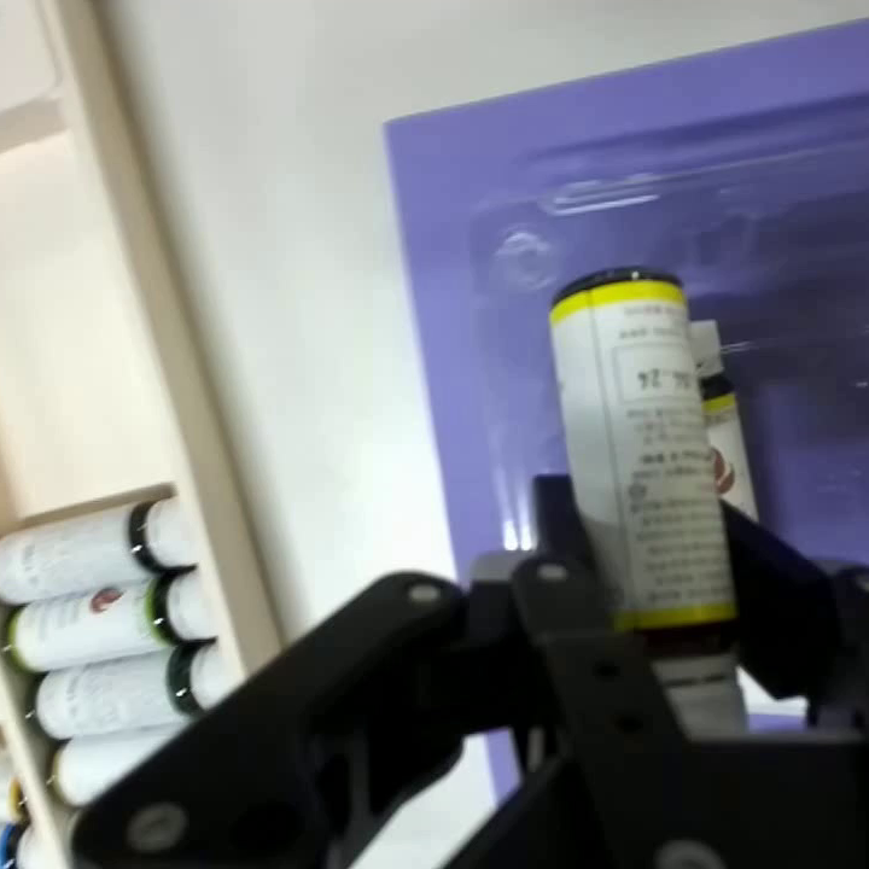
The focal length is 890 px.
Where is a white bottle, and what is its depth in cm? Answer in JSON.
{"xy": [108, 623], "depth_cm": 27.7}
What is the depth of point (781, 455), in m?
0.242
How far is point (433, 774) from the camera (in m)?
0.121
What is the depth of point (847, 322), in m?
0.233
